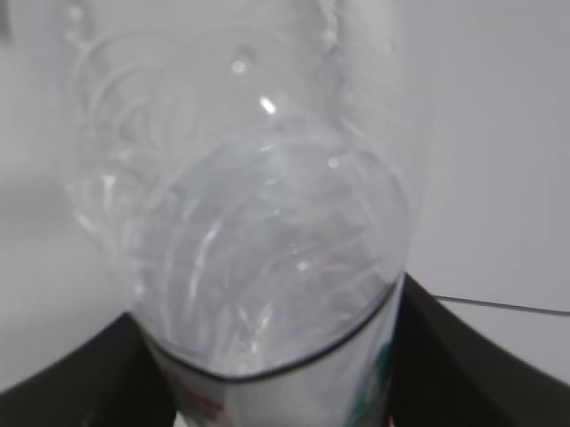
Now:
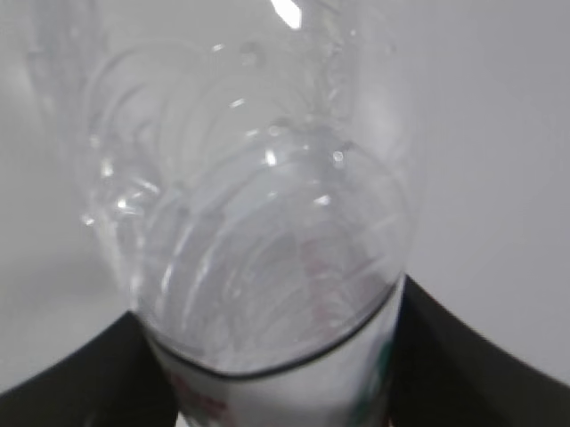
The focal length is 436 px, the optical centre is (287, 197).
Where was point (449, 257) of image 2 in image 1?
[537, 195]
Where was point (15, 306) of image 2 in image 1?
hidden
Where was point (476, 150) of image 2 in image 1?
[530, 76]
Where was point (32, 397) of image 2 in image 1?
on the gripper
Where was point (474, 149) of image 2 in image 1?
[528, 76]
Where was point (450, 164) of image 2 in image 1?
[507, 99]
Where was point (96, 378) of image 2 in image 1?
on the gripper
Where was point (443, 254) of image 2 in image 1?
[530, 194]
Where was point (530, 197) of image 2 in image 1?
out of view
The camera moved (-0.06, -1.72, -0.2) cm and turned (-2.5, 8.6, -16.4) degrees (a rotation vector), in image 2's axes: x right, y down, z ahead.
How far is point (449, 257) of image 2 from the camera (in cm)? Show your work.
Same point in image 1: (537, 195)
Lens distortion: small
Corrected for the turn = (537, 195) rotated by (2.5, -8.6, 16.4) degrees = (451, 234)
Disparity in y = 234 - 257 = -23 px
Pixels from centre = 234 - 197 = 37 px
Depth = (focal length * move down - pixels from centre * move ahead) / disparity = (436 * (-1.72) - 37 * (-0.2)) / (-23) = (-749.92 - (-7.4)) / (-23) = -742.52 / (-23) = 32.3 cm
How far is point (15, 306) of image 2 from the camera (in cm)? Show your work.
Same point in image 1: hidden, so can't triangulate
Estimated depth: about 21.9 cm
